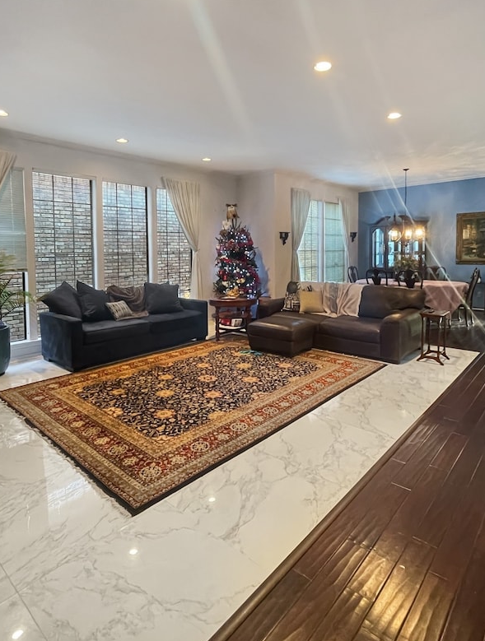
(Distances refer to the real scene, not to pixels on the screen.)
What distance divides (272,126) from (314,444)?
3.79m

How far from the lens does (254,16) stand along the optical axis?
265cm

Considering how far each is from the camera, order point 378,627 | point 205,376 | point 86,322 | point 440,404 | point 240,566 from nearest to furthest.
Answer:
point 378,627 < point 240,566 < point 440,404 < point 205,376 < point 86,322

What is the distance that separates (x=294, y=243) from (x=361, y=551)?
6.96 m

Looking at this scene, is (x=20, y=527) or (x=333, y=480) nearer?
(x=20, y=527)

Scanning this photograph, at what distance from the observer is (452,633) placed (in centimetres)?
153

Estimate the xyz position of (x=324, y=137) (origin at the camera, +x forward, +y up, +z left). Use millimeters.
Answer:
(5494, 2408, -1074)

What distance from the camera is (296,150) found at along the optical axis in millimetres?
6171

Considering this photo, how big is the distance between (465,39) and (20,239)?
5.14m

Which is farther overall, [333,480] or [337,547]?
[333,480]

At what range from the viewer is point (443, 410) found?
3594 millimetres

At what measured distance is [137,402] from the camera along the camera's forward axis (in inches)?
147

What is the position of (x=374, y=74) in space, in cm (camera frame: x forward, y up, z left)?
(353, 208, -111)

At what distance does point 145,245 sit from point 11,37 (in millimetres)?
4001

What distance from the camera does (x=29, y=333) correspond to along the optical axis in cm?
554

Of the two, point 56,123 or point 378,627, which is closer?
point 378,627

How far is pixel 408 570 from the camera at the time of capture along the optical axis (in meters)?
1.82

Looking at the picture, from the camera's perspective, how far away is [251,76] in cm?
355

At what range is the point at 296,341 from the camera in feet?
17.2

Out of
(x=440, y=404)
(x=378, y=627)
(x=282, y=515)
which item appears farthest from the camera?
(x=440, y=404)

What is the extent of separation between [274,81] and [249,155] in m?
2.87

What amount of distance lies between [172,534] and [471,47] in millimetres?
3877

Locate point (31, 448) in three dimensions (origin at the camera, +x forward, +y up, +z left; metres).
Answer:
(2.95, -0.92, 1.52)
